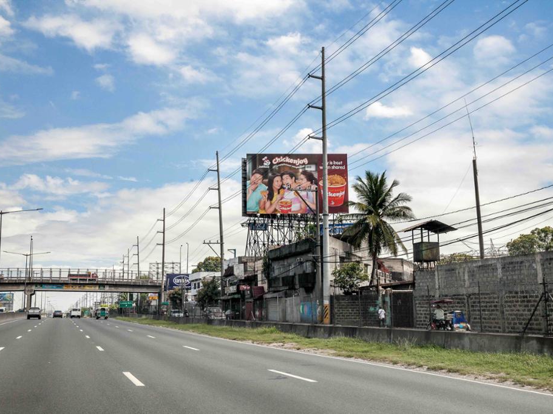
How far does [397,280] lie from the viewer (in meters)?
61.2

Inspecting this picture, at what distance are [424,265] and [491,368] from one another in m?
32.7

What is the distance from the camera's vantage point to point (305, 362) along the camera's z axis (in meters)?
17.7

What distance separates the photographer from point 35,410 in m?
8.81

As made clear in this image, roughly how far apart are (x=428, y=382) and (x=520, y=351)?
19.5 feet

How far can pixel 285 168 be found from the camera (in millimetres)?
62908

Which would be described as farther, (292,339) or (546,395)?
(292,339)

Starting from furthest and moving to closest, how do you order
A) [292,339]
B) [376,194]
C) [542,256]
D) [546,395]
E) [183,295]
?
[183,295] > [376,194] > [292,339] > [542,256] > [546,395]

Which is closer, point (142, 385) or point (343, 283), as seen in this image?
point (142, 385)

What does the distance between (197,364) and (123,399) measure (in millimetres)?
6279

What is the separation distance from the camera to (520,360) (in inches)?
634

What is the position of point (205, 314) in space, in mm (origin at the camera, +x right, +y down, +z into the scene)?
(-8020, 12208, 63612)

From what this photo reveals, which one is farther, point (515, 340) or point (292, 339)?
point (292, 339)

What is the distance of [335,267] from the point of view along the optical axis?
51540mm

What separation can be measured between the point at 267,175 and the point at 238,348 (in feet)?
131

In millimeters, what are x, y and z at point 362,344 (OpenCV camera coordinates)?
(3648, 5872, 24006)

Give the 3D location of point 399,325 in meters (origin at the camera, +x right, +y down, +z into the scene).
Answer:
(7.89, 7.58, 36.07)

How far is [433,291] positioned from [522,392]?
842 inches

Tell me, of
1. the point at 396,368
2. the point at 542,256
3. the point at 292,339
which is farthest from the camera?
the point at 292,339

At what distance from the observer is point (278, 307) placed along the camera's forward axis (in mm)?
48219

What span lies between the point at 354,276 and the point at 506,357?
31800mm

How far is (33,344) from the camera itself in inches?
904

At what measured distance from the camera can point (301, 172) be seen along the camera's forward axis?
63.4 metres
